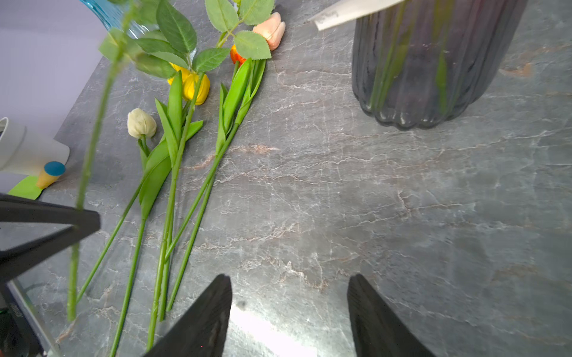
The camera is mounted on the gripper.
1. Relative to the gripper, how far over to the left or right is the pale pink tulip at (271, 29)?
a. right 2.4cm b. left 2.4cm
b. left 2.4cm
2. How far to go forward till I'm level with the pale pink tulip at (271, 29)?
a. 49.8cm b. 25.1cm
b. 25.1cm
